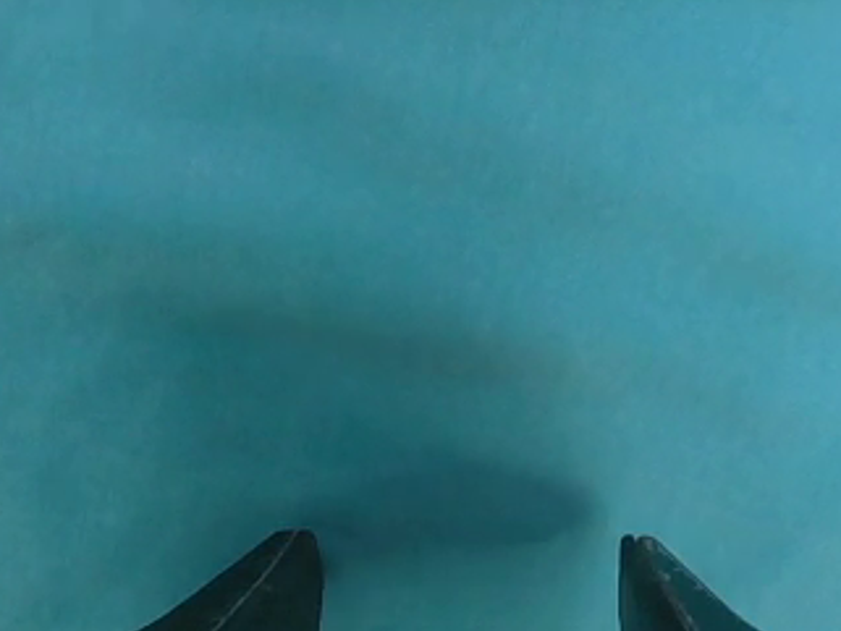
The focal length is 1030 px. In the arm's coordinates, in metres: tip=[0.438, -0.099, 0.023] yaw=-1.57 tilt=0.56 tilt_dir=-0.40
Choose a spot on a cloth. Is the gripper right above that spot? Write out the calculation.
Cloth: at (472, 166)
Spot straight below the gripper: (452, 519)
Offset right in the image ≈ 0.003 m
Offset up in the image ≈ 0.053 m
Image right, in the arm's axes = (cos(yaw), sin(yaw)) = (cos(-1.57), sin(-1.57)) = (0.001, -1.000)
Image up, in the arm's axes = (-sin(yaw), cos(yaw)) = (1.000, 0.001)
Move = offset right × image right + offset up × image up = 0.003 × (0.001, -1.000) + 0.053 × (1.000, 0.001) = (0.053, -0.003) m
New position = tip + move = (0.438, -0.099) + (0.053, -0.003) = (0.491, -0.102) m
Length of the move = √(0.053² + (-0.003)²) = 0.053 m
Lined up (within 0.02 m)? 0.053 ≥ 0.02, so no
